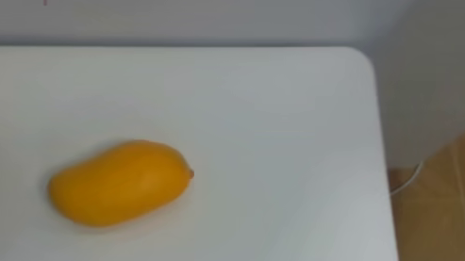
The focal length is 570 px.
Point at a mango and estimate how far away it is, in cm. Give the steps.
Pixel: (119, 180)
Edges: (59, 211), (182, 156)
Span in the image = sqrt((182 - 59)**2 + (211 - 156)**2) = 135 px
True span ~ 11.5 cm
Depth = focal length * true span / span in the image = 570 * 11.5 / 135 = 48.6 cm
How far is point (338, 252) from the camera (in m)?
0.54
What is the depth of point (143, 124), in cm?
55.7
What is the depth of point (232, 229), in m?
0.53
